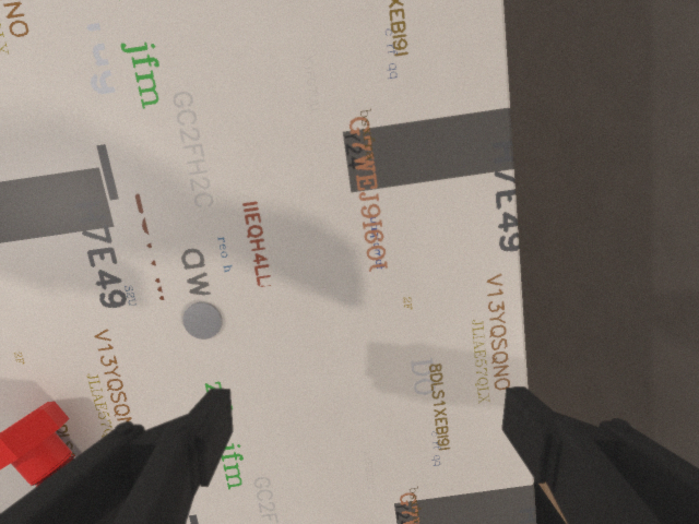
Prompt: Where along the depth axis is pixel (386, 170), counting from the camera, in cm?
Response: 17.6

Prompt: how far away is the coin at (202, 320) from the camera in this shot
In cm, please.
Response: 18.5

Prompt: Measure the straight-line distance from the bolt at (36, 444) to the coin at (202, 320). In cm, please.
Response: 9.5

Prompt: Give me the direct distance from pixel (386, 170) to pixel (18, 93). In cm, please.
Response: 17.9

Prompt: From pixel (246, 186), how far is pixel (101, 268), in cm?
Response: 8.7

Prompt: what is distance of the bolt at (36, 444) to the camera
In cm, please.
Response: 17.1

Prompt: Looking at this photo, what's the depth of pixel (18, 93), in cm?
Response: 16.8

